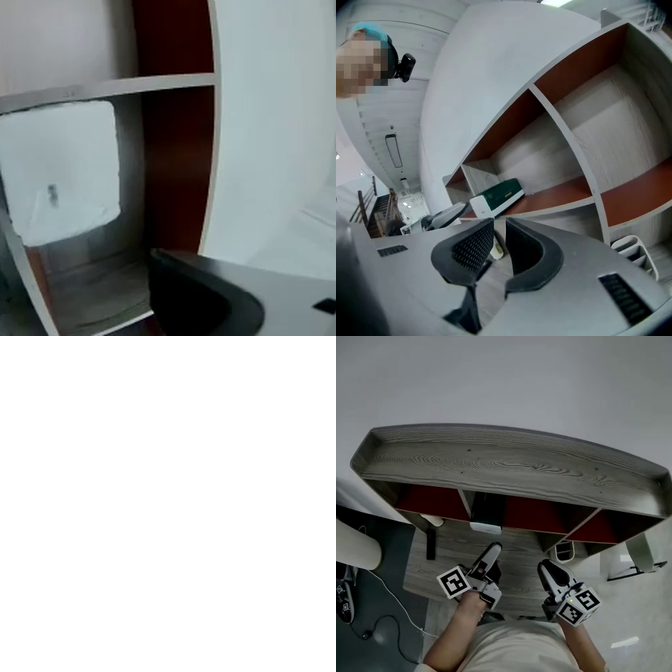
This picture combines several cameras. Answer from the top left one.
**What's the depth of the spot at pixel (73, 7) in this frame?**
0.211 meters

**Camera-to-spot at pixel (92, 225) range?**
0.124 meters

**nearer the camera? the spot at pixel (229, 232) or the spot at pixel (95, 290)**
the spot at pixel (95, 290)

